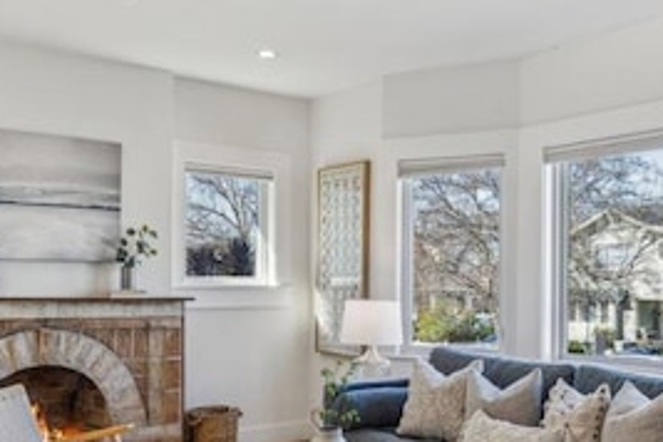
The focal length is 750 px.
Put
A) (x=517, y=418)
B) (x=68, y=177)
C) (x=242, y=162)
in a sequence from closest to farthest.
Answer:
(x=517, y=418), (x=68, y=177), (x=242, y=162)

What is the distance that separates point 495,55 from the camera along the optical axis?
193 inches

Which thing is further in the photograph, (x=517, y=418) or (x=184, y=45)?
(x=184, y=45)

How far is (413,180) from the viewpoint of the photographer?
5294mm

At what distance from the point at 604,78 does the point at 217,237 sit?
289cm

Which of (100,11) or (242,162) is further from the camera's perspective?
(242,162)

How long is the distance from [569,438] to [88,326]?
3.06 m

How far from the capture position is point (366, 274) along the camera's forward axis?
5444 mm

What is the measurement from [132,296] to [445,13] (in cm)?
259

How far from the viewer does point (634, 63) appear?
431 centimetres

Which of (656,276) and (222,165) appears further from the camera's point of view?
(222,165)

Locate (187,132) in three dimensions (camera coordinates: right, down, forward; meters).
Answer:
(-1.05, -0.62, 5.57)

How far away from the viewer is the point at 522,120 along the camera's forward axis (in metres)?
4.85

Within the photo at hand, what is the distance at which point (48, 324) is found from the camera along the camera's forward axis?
460 cm

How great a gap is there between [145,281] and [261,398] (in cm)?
132

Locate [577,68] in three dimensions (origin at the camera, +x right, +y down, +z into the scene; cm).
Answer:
(147, -89, 459)

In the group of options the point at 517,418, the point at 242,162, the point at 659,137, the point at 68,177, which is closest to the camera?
the point at 517,418

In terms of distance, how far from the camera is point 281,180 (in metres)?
5.94

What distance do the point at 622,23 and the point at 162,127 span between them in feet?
9.83

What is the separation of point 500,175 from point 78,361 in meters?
2.97

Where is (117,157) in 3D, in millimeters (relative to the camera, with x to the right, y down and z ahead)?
(-1425, -403, 5090)

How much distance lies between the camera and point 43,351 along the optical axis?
4544mm

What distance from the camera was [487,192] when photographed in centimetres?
504
